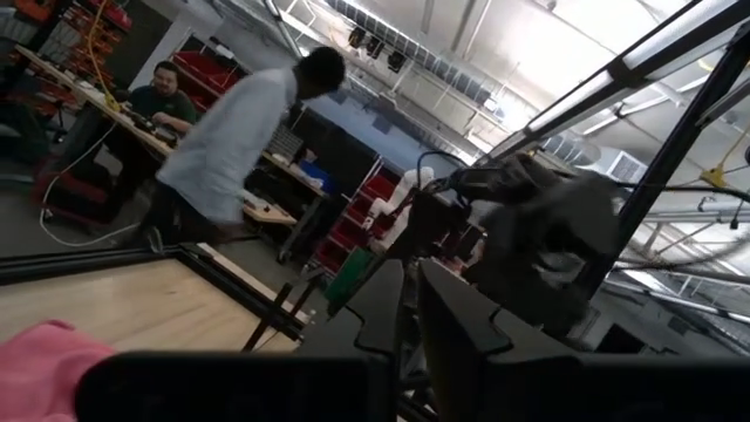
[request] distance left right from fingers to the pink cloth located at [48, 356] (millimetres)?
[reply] left by 326
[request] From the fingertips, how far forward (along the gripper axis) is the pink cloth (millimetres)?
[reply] 194
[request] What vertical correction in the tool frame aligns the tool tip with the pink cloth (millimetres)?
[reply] down by 195
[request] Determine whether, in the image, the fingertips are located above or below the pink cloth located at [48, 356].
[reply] above
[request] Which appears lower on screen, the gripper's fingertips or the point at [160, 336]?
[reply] the point at [160, 336]
